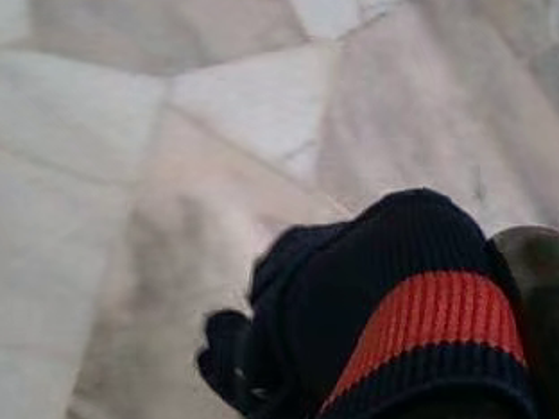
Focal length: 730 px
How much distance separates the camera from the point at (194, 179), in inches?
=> 29.8 in
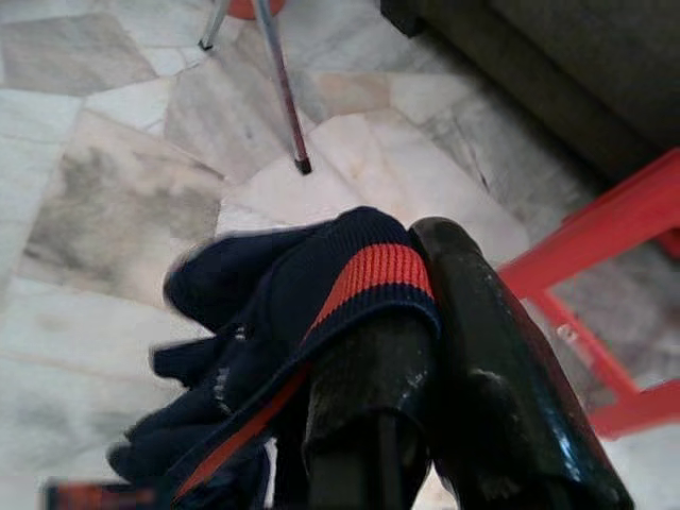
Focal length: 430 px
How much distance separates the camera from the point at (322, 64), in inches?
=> 40.6 in
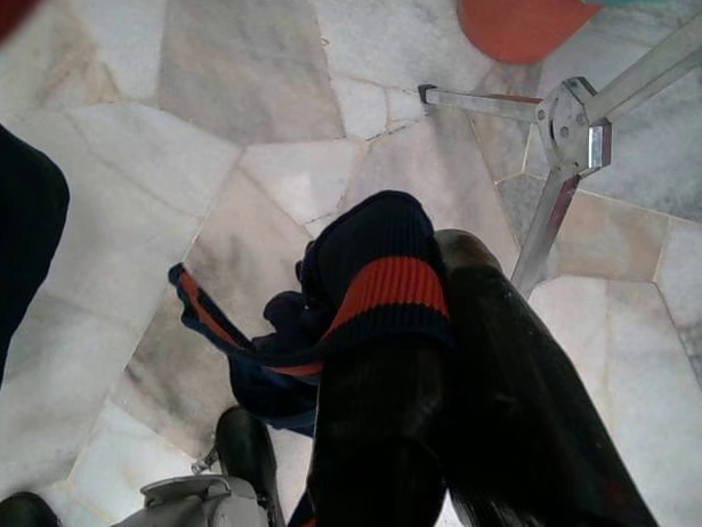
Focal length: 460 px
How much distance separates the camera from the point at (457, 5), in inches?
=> 30.1 in
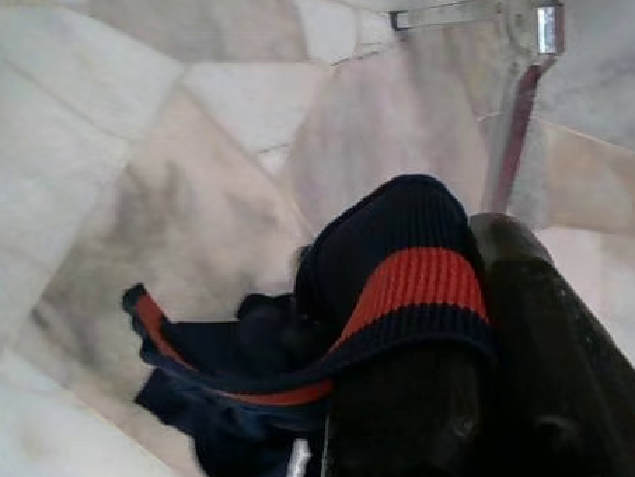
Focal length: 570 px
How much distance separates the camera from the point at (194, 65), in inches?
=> 29.8 in
